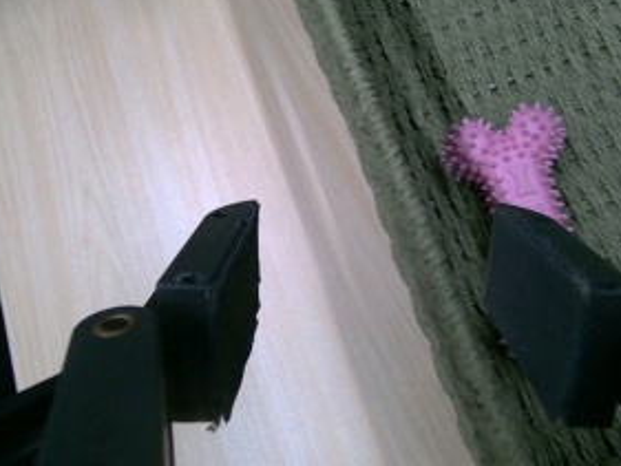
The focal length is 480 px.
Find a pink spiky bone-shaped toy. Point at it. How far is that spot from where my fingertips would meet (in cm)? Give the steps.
Where the fingertips would meet: at (364, 228), depth ≈ 11.2 cm
Pink spiky bone-shaped toy: at (498, 160), depth ≈ 22.1 cm
Ahead = object depth − fingertip depth = 22.1 − 11.2 = 10.9 cm
Right of the fingertips ≈ 7.0 cm
Down from the fingertips ≈ -2.5 cm
Total distance = √(ahead² + right² + down²) = √(10.9² + 7.0² + (-2.5)²) = 13.2 cm
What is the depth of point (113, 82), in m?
0.311
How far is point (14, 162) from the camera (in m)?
0.308
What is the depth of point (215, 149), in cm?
28.6
